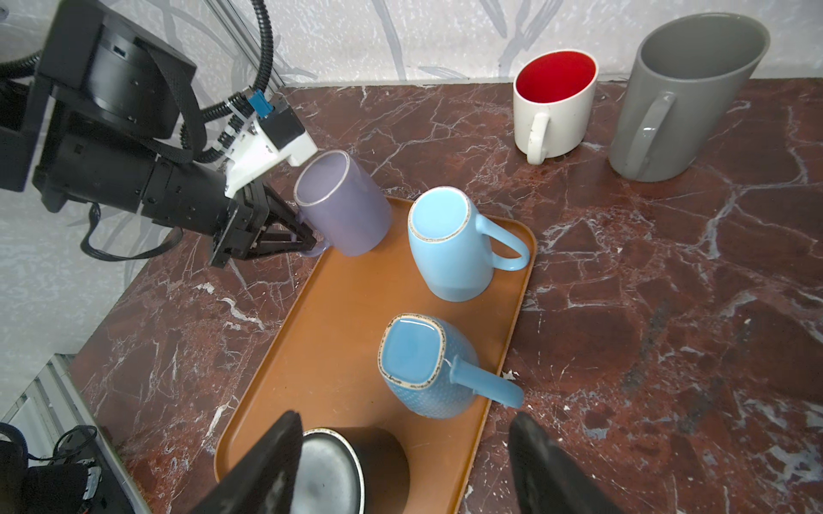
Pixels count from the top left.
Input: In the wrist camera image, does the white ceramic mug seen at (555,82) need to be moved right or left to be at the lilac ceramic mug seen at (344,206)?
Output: left
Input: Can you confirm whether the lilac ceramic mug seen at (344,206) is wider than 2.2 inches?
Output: yes
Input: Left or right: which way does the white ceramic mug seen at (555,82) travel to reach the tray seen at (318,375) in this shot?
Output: left
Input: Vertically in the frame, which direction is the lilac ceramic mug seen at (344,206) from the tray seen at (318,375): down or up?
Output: up
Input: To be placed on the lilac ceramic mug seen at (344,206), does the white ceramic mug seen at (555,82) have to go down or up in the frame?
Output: down
